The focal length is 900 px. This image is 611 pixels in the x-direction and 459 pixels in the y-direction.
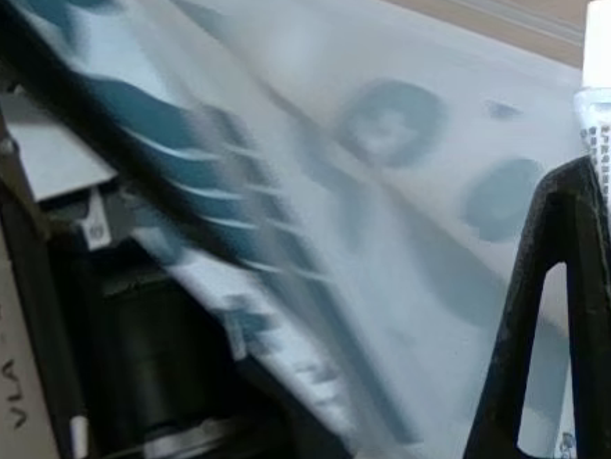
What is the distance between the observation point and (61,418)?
1.638 feet

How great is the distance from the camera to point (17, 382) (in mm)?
480

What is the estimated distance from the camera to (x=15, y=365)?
0.484 m

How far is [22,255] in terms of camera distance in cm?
52.0

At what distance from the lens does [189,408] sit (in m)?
0.904
